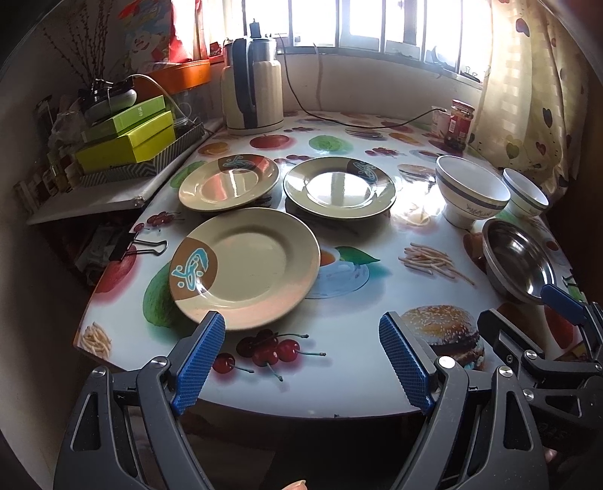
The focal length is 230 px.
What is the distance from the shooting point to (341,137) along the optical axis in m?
0.449

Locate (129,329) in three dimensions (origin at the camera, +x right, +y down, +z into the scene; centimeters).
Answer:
(-16.6, 7.4, 17.1)

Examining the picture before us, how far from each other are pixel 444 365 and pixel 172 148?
0.539m

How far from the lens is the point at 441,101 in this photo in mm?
543

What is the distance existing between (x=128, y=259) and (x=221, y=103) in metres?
0.621

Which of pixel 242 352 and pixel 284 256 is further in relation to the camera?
pixel 284 256

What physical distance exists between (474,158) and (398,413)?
2.016 feet

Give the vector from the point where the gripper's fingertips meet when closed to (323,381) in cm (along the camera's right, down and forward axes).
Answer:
(1.8, 5.8, 1.9)

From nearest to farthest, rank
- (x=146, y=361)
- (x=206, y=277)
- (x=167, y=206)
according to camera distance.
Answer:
(x=146, y=361) → (x=206, y=277) → (x=167, y=206)

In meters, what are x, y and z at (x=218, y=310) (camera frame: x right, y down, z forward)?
(-0.068, 0.047, 0.182)

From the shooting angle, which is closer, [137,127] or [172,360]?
[172,360]

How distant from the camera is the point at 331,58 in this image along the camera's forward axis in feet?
1.666

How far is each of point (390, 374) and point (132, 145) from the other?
1.747 feet

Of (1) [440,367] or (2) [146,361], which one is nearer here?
(1) [440,367]

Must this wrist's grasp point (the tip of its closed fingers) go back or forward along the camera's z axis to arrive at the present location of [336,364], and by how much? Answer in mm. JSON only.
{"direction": "forward", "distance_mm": 27}

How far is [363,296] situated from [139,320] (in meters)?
0.214

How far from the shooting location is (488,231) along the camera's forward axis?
20.5 cm

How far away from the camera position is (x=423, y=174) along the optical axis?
1.152 ft

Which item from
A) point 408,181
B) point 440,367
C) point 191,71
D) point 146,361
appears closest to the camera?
point 440,367

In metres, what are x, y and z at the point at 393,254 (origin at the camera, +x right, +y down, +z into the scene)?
(0.098, 0.001, 0.230)

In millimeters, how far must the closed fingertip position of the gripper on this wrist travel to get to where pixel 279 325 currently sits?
58

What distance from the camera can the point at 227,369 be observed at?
0.155 meters

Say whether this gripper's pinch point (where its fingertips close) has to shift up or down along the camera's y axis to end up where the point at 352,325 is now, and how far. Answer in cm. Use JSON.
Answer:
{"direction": "down", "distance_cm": 2.3}

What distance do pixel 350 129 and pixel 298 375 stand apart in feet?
1.770

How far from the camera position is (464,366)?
143 millimetres

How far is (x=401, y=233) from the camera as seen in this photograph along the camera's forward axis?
0.250 m

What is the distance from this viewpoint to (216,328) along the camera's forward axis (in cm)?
10.1
